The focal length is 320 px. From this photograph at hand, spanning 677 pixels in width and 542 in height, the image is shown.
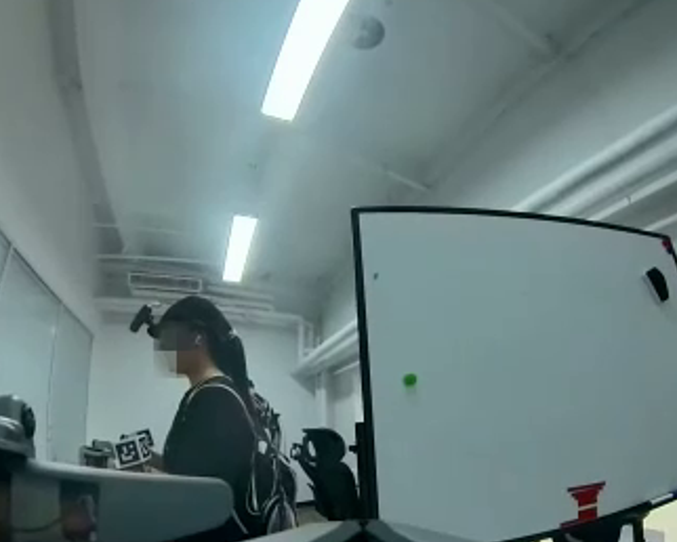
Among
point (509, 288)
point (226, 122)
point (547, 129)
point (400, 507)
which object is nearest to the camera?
point (400, 507)

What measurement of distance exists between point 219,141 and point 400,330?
8.372 ft

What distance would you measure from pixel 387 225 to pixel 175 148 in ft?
8.375

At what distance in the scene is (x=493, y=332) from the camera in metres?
0.769

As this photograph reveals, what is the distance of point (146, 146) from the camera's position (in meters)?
2.662

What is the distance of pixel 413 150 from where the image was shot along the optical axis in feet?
8.692

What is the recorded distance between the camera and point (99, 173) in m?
2.824

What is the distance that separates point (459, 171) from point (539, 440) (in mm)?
2375

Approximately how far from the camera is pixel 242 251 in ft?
10.953

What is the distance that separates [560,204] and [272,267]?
3324mm

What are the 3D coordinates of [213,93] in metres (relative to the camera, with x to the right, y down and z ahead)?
(-0.921, -1.355, 2.327)

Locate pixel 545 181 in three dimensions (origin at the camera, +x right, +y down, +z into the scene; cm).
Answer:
(126.0, -62.2, 182.2)

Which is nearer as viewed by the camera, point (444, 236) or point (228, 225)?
point (444, 236)

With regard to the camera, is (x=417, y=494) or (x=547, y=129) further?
(x=547, y=129)

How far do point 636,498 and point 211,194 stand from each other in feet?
11.862

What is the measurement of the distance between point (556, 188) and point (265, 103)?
169.0 cm

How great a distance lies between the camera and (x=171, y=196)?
10.283 feet

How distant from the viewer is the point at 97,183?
291.4 cm

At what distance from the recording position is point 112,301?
3.703 meters

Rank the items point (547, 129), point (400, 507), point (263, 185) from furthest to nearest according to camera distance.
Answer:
point (263, 185)
point (547, 129)
point (400, 507)

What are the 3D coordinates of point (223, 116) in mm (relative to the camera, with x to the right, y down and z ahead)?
(-888, -1236, 2490)

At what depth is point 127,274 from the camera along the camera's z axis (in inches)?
154.14

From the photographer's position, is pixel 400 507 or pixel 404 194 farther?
pixel 404 194
